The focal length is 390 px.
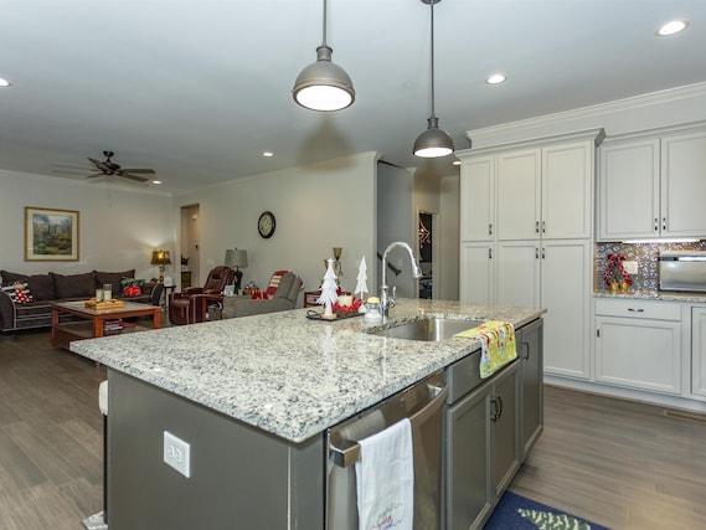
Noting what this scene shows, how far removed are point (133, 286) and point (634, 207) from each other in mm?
7494

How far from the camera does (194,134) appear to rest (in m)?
4.64

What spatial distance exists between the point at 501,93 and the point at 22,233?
7.79 m

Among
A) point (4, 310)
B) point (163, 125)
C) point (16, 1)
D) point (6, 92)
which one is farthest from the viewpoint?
point (4, 310)

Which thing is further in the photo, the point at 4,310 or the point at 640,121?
the point at 4,310

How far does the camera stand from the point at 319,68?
1.64 meters

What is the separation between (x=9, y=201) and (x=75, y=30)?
5751 millimetres

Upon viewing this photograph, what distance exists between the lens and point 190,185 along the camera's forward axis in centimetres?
780

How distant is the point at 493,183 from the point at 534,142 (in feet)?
1.74

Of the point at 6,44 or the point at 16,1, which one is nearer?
the point at 16,1

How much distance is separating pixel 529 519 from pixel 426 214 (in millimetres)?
5829

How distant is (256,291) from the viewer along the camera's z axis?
608cm

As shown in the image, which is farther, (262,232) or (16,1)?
(262,232)

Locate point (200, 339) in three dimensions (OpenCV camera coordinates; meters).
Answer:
(-0.62, 0.30, 1.59)

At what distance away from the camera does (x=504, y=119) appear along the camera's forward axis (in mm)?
3971

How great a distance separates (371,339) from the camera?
162 centimetres

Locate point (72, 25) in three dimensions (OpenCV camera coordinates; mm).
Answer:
(-1740, -1485, 2444)

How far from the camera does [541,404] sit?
8.14ft

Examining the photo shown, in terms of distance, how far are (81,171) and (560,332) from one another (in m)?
7.34

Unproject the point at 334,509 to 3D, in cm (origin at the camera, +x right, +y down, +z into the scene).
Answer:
(-4, 57, 91)

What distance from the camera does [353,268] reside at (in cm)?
563

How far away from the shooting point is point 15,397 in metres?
3.34

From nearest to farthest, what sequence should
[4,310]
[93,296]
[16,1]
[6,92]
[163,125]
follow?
[16,1], [6,92], [163,125], [4,310], [93,296]
